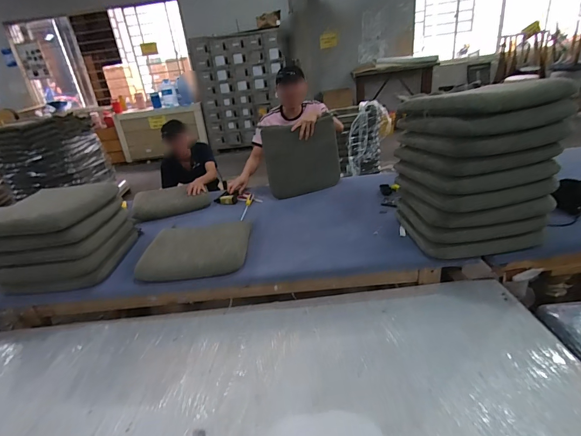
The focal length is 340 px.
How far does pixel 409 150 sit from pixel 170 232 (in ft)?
3.558

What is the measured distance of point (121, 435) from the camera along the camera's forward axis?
0.917 m

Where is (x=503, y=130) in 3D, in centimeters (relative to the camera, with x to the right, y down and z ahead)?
(66.9, -27.6, 109.3)

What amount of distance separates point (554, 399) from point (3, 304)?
1962mm

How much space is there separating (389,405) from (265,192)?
1.416 metres

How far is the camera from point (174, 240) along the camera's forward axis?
1.449 m

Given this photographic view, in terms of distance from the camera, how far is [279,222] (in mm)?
1668

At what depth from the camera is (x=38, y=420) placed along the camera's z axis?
0.976m

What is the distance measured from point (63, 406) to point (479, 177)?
1.505 m

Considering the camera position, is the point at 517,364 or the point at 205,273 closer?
the point at 517,364

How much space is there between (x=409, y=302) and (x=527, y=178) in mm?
591

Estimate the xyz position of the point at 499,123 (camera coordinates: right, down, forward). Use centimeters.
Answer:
(64.4, -29.1, 107.4)

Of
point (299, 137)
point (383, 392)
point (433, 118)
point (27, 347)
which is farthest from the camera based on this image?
point (299, 137)

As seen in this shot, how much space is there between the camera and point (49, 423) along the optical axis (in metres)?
0.965

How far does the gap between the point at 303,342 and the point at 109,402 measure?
626 millimetres

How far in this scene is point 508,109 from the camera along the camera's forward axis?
1.048 meters

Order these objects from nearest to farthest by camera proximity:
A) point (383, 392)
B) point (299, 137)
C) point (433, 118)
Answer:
point (383, 392) → point (433, 118) → point (299, 137)

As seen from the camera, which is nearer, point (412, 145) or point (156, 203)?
point (412, 145)

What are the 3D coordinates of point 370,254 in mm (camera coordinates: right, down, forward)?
(327, 150, 1405)

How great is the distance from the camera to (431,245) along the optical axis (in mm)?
1305

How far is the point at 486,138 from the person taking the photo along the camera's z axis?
3.625 feet

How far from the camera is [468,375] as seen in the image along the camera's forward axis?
983mm

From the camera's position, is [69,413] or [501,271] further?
[501,271]
